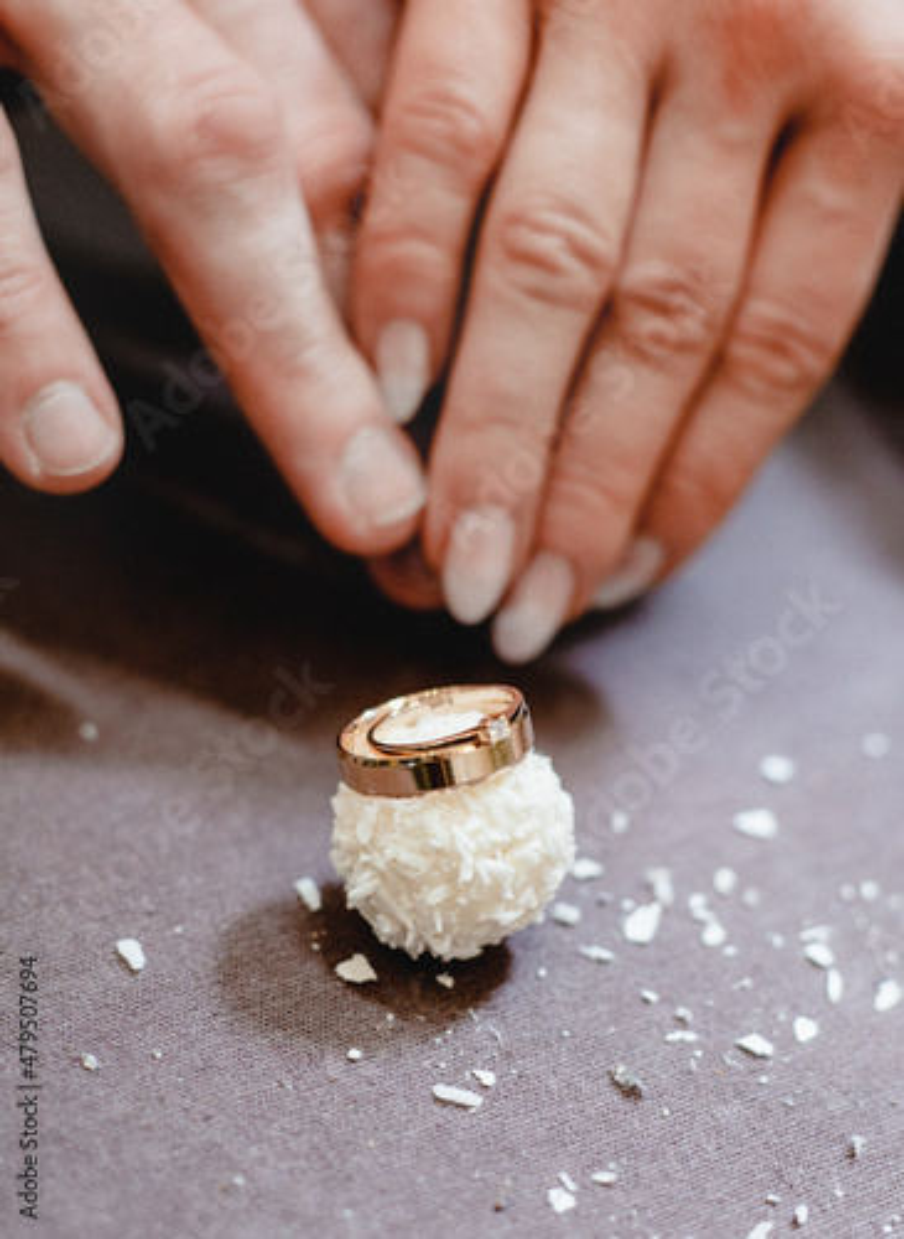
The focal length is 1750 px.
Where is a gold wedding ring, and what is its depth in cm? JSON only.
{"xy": [434, 739], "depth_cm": 18.8}
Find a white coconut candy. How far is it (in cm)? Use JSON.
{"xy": [452, 826], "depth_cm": 18.7}
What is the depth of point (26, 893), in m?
0.195
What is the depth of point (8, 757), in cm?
21.3
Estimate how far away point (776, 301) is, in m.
0.248
